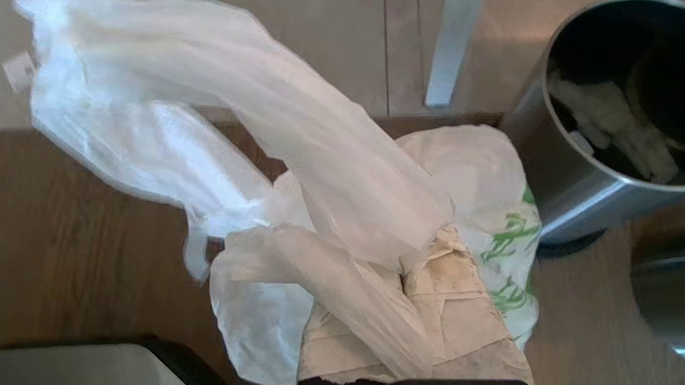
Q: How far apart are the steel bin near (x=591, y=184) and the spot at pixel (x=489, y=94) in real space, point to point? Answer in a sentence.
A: I'd say 363 mm.
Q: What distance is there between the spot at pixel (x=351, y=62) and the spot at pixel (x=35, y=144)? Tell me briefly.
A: Best guess: 575 mm.
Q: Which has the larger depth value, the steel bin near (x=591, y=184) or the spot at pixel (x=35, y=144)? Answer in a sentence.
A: The spot at pixel (x=35, y=144) is deeper.
